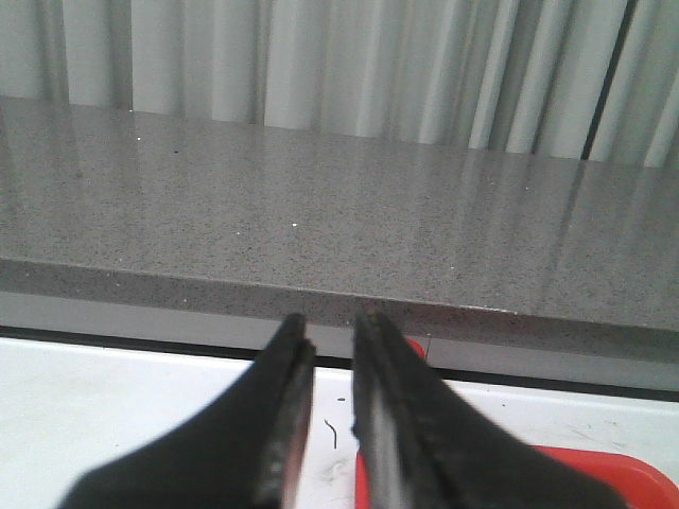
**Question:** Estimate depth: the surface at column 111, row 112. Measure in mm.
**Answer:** 1103

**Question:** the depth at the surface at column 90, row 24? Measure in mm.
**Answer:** 1062

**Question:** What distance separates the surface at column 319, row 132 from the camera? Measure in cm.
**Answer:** 115.8

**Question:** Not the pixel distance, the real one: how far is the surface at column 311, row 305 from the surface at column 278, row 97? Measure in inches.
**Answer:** 27.2

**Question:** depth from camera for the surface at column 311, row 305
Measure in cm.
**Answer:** 53.5

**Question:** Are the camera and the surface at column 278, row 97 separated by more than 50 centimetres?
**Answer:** Yep

